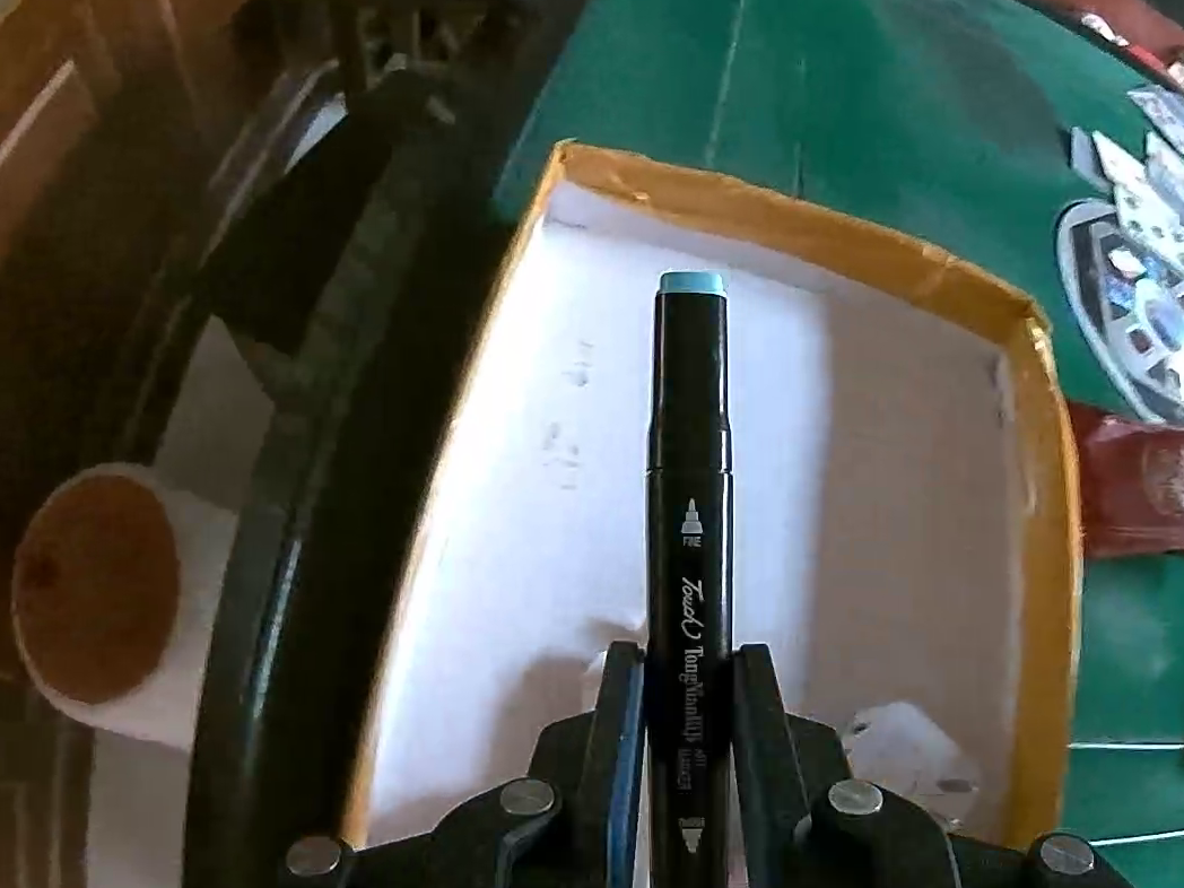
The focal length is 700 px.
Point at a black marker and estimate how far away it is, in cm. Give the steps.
Position in the image: (688, 434)
Edge pixels: (648, 639), (730, 639)
Size in the image = 730 − 648 = 82 px
True size ≈ 1.4 cm
Depth = focal length × true size ÷ size in the image = 700 × 1.4 ÷ 82 = 12.0 cm
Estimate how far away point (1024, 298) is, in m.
0.266
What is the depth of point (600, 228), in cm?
26.7
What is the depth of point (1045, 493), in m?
0.252
